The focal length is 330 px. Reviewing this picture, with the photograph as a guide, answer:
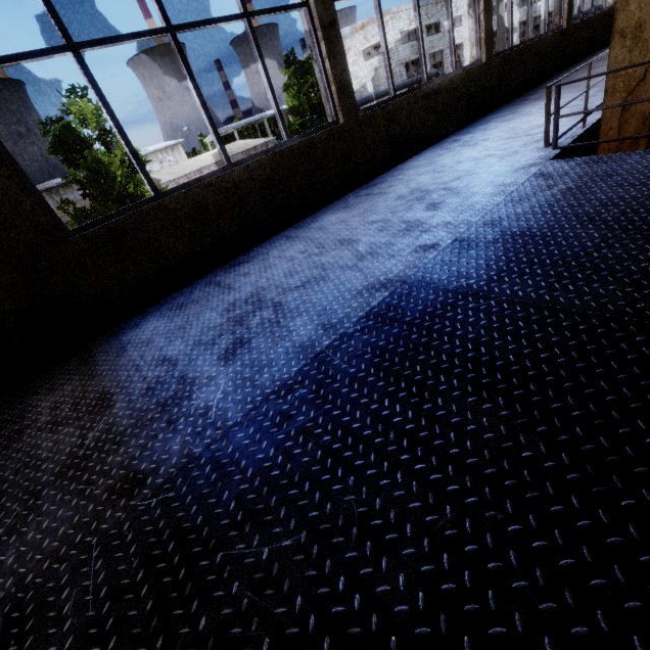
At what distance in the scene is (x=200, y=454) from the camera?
1592 mm

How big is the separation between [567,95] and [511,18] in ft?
8.02

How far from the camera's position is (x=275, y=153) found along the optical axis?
412 centimetres

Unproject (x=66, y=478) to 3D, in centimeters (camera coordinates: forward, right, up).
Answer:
(175, -138, -82)

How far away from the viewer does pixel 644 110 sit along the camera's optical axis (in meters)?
3.57

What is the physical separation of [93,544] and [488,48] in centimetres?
907

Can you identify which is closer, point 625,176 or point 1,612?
point 1,612

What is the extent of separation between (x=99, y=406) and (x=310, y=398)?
5.24 feet

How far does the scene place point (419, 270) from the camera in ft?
7.83

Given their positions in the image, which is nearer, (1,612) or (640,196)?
(1,612)

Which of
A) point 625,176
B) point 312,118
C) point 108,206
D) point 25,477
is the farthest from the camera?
point 312,118

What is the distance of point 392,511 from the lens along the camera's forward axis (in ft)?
3.62

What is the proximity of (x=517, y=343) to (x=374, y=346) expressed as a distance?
0.70m

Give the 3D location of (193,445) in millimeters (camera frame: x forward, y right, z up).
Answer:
(1659, -664, -609)

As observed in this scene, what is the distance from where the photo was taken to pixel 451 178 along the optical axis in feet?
13.1

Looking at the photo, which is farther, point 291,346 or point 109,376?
point 109,376

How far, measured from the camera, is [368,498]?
1.16 meters

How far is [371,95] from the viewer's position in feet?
89.9

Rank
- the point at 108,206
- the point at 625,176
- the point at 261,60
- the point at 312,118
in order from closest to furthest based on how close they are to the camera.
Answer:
the point at 625,176
the point at 261,60
the point at 108,206
the point at 312,118

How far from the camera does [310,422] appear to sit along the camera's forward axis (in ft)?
5.04

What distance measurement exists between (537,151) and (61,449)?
522 cm

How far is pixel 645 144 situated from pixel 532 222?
276cm

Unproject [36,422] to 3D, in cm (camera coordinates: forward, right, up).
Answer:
(235, -207, -70)
